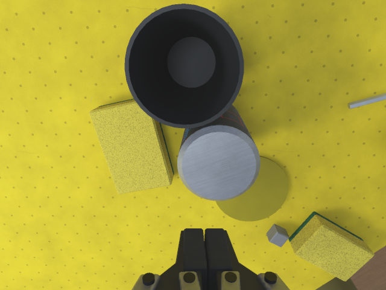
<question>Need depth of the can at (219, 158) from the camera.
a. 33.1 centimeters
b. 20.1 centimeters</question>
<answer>b. 20.1 centimeters</answer>
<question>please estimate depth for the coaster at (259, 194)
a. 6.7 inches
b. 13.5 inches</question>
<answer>b. 13.5 inches</answer>
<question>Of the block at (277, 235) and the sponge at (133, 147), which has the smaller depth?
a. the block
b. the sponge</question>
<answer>b. the sponge</answer>
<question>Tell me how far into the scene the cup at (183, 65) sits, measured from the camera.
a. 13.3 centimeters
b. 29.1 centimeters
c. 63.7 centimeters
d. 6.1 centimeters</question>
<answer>b. 29.1 centimeters</answer>
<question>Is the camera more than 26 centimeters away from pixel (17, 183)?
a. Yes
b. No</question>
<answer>a. Yes</answer>
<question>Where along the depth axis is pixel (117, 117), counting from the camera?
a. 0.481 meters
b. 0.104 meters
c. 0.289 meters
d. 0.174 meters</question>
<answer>c. 0.289 meters</answer>
